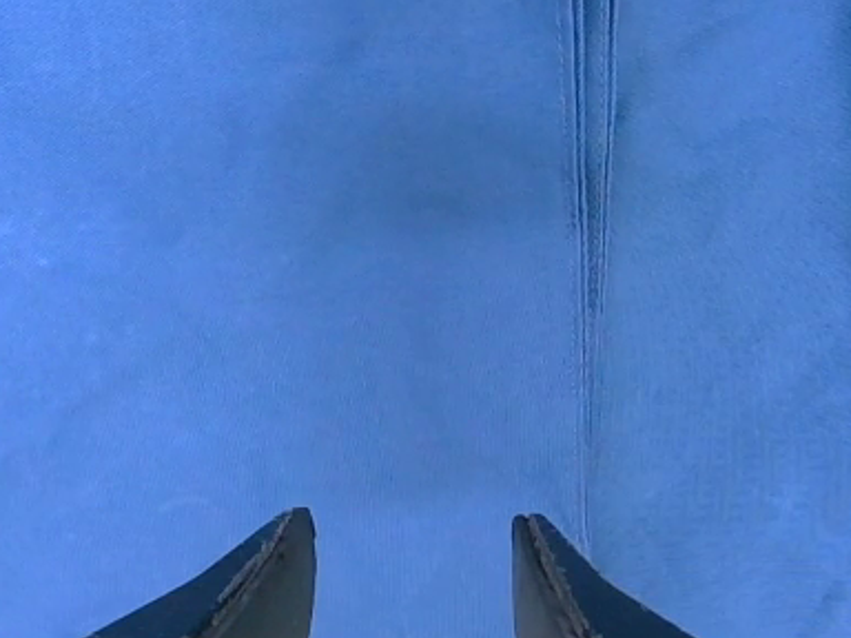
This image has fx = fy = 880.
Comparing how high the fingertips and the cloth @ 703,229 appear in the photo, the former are lower.
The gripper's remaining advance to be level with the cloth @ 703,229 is 4 inches.
